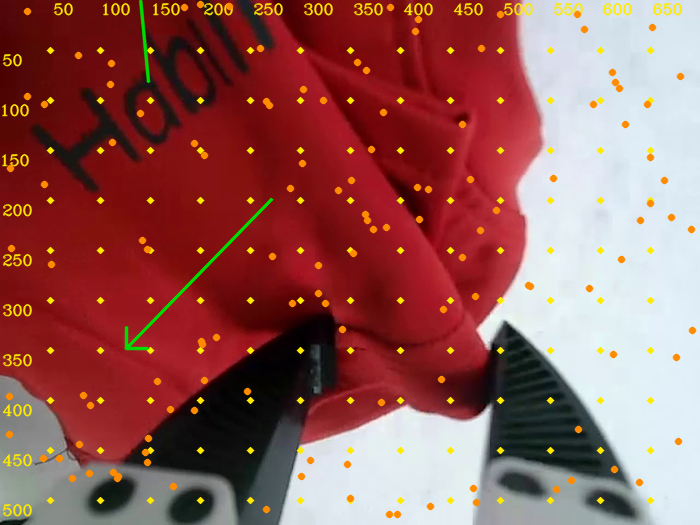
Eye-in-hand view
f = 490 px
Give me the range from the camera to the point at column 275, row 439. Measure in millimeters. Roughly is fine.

Roughly 92mm from the viewpoint.

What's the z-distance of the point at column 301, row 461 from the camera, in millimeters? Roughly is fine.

172mm from the camera.

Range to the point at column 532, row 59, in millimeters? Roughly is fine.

Roughly 107mm.

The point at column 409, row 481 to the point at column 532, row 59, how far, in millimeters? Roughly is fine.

It comes to 139mm.

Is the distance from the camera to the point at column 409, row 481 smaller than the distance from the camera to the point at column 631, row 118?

no

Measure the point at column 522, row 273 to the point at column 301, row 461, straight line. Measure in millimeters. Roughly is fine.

They're about 100mm apart.

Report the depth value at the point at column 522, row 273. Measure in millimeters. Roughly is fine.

132mm, roughly.

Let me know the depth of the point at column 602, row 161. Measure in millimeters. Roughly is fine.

Roughly 116mm.

